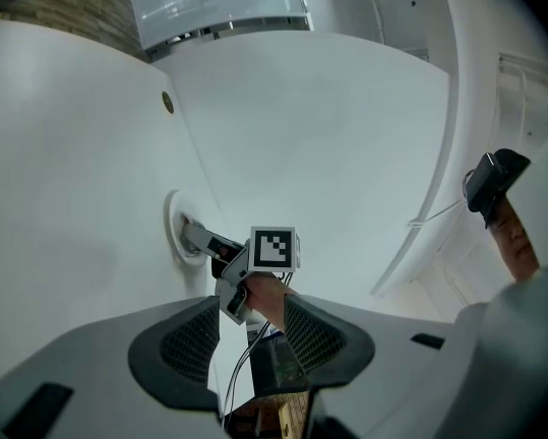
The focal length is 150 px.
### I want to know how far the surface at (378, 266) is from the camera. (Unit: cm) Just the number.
132.6

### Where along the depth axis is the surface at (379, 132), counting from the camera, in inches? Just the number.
21.4

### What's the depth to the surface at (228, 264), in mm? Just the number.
209

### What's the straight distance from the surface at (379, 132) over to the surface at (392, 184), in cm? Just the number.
32.5

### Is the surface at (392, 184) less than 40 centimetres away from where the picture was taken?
No.

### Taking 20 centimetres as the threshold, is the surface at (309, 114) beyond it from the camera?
Yes.

